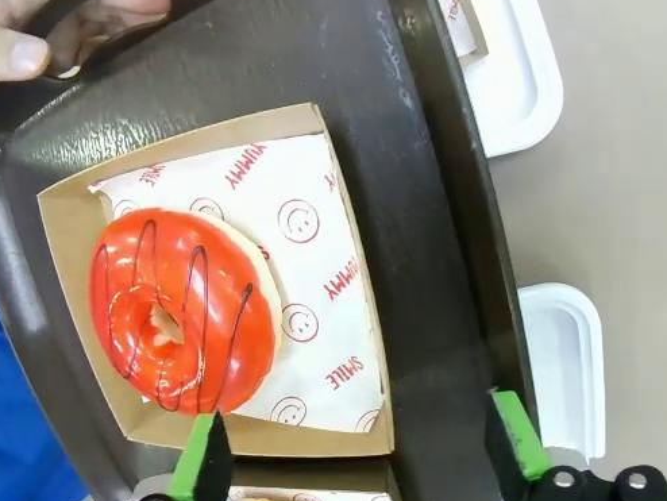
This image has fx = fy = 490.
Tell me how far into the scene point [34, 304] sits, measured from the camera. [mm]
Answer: 267
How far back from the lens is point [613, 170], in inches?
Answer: 13.3
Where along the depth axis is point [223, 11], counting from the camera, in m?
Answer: 0.187
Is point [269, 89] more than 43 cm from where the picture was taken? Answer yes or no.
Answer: no
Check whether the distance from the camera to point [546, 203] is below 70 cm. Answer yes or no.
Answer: yes
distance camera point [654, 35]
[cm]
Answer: 29.8
